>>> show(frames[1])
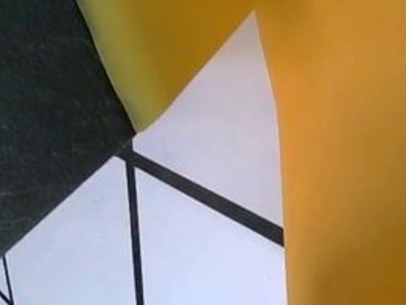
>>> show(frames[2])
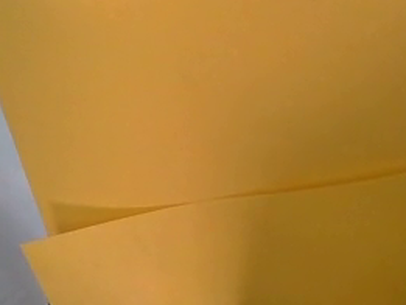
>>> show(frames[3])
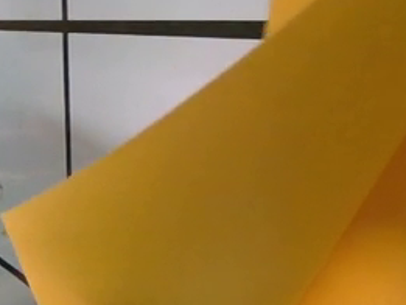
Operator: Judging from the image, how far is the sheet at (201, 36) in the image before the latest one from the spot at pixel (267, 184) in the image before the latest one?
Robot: 2.2 cm
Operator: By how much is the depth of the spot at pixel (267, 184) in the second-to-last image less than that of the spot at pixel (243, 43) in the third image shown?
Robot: 5.2 cm
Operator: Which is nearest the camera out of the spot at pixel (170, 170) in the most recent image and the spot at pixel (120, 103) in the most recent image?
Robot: the spot at pixel (170, 170) in the most recent image
